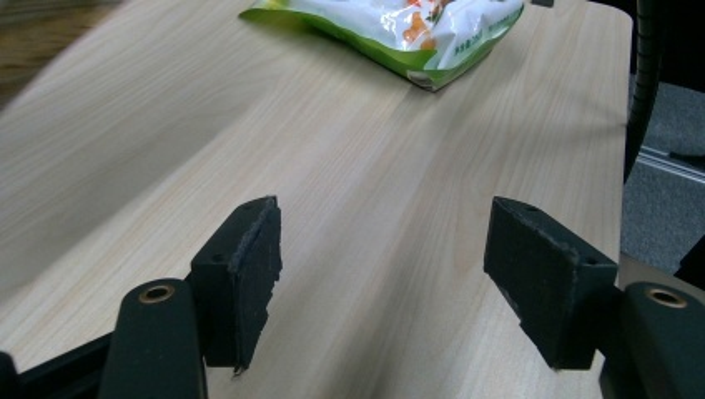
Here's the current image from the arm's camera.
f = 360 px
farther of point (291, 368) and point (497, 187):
point (497, 187)
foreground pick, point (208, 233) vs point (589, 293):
point (589, 293)
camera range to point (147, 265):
16.8 cm
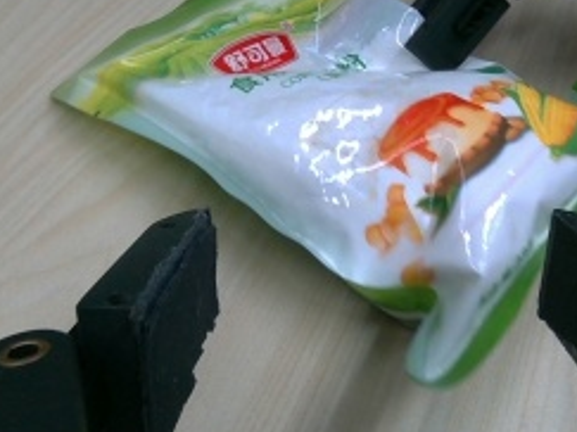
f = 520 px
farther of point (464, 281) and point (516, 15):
point (516, 15)
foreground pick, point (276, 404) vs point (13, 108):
point (276, 404)
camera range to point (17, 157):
21.4 cm
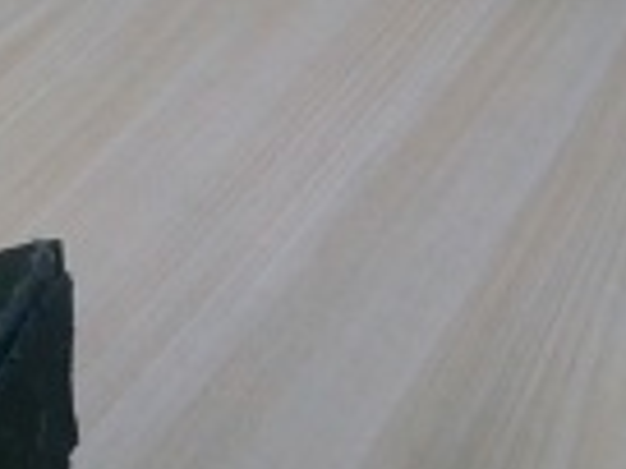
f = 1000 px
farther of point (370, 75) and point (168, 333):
point (370, 75)
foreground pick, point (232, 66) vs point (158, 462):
point (158, 462)
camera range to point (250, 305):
18.8 cm
